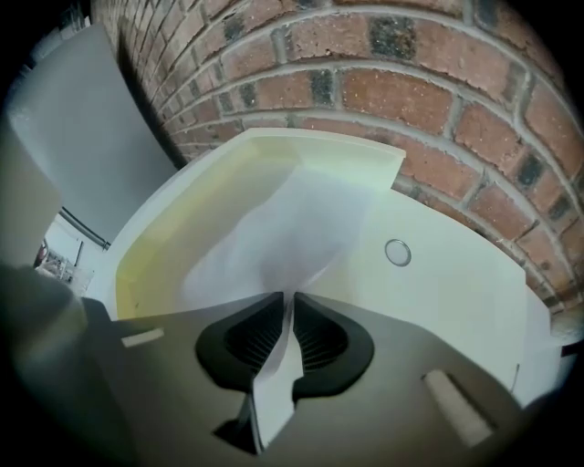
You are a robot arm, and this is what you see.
What's the camera's distance to the sheet at pixel (292, 229)?
A: 5.9in
B: 3.2in
Answer:
A
How far off is the round snap button at pixel (397, 253) from whoever took this picture?
A: 2.4in
B: 4.6in
Answer:
B
Tell me the distance between the round snap button at pixel (397, 253) and the surface at (287, 131).
A: 15.1in
B: 8.2in
Answer:
B
Camera-to-surface at (362, 284) range?
A: 4.3in
B: 9.4in
Answer:
A
